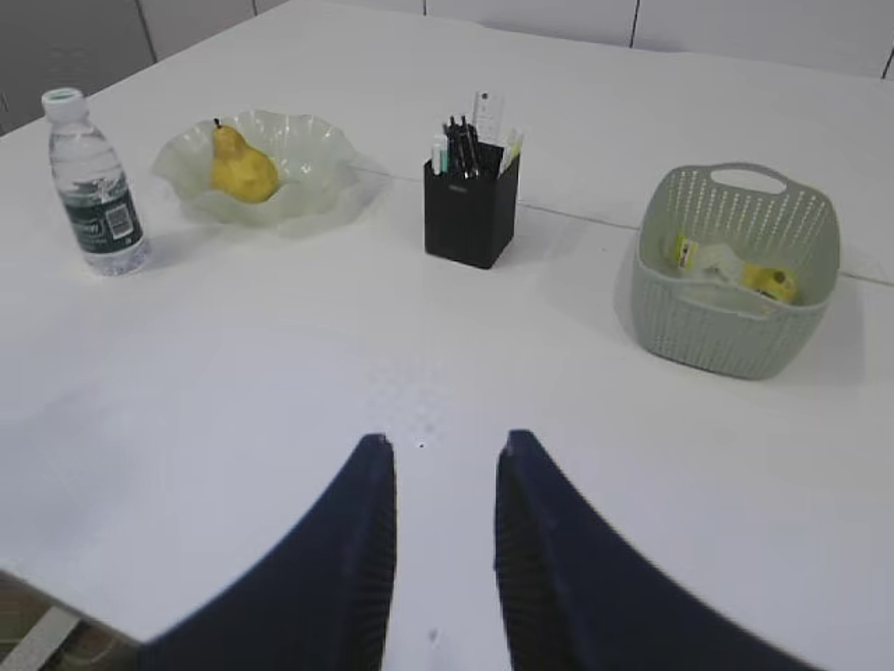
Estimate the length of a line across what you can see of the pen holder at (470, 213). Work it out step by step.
Actual span ≈ 9.2 cm
Edge pixels: (424, 214), (514, 212)
Apparent span = √((514 - 424)² + (214 - 212)²) = 90 px
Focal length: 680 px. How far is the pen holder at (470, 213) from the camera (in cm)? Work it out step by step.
Distance = focal length · actual span / apparent span = 680 · 9.2 / 90 = 69.5 cm
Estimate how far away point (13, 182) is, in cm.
83.3
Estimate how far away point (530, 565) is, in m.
0.090
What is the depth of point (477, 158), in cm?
68.5
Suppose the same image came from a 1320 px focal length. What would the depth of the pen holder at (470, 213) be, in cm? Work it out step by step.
Distance = focal length · actual span / apparent span = 1320 · 9.2 / 90 = 134.9 cm
